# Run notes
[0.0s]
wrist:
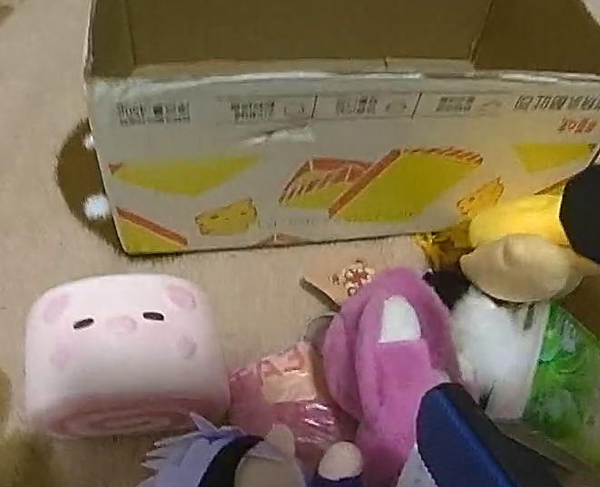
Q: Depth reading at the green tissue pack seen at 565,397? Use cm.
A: 21.1 cm.
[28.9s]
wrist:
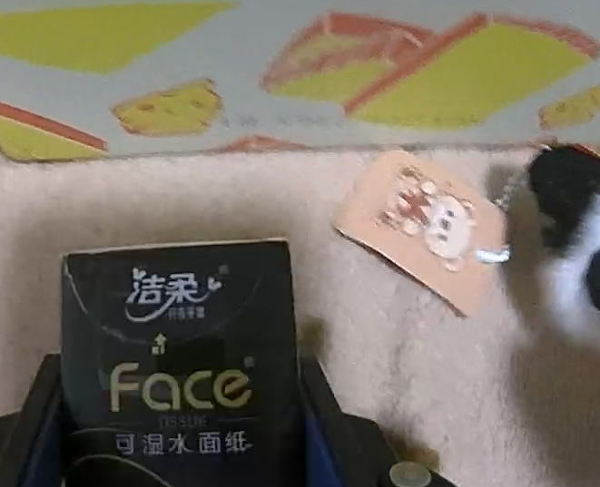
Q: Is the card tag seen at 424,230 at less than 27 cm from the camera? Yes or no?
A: Yes.
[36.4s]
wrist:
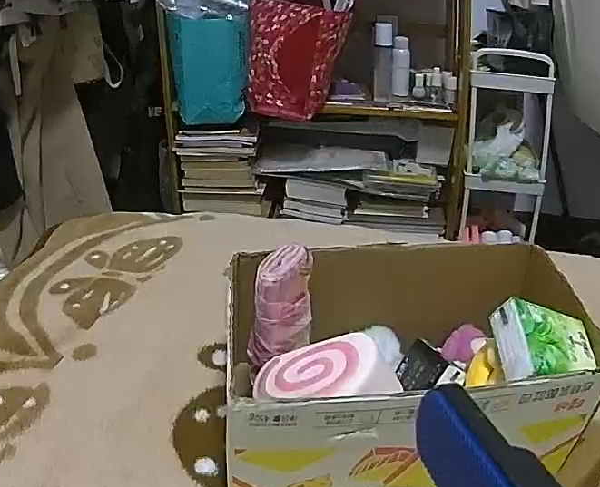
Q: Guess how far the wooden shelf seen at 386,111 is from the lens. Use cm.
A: 122.1 cm.
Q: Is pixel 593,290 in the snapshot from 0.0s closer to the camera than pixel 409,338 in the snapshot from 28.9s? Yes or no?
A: No.
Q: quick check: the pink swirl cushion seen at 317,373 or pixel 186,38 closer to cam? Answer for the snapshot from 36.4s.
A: The pink swirl cushion seen at 317,373.
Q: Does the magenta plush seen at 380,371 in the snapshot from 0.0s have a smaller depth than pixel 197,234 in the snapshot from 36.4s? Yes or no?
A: Yes.
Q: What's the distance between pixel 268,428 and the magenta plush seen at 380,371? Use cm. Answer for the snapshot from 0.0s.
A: 6.6 cm.
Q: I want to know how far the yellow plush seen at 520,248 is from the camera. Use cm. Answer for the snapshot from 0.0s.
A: 20.9 cm.
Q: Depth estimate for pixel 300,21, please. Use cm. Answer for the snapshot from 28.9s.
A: 11.2 cm.
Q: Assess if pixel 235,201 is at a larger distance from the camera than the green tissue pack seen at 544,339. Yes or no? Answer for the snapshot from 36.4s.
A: Yes.
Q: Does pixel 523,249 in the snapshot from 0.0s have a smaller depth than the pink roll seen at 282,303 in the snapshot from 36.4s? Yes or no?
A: Yes.
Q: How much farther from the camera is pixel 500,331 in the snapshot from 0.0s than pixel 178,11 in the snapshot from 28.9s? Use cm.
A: 12.6 cm.
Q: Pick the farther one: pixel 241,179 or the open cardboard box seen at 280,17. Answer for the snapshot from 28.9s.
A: Pixel 241,179.
